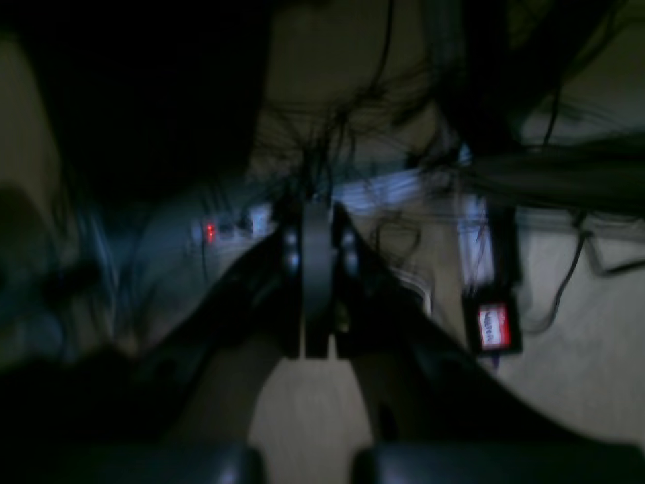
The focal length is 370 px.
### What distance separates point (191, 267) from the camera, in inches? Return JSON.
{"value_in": 32.5}

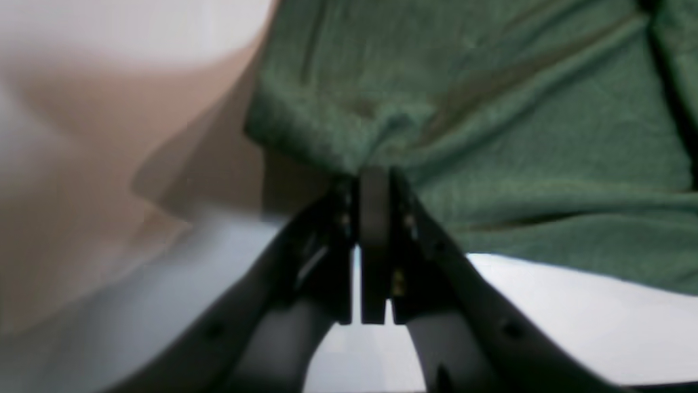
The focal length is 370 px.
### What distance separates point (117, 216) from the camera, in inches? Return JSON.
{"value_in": 5.4}

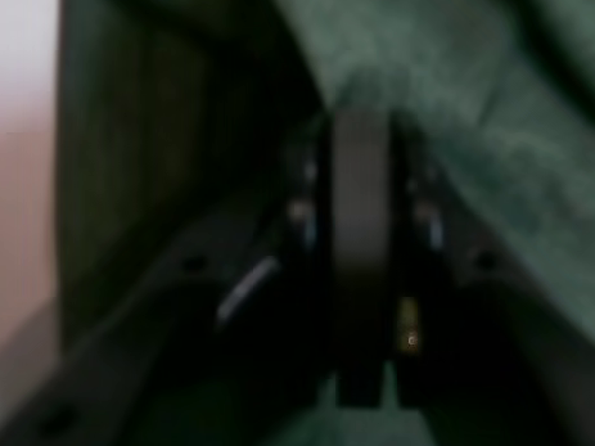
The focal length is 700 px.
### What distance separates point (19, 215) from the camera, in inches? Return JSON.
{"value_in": 6.0}

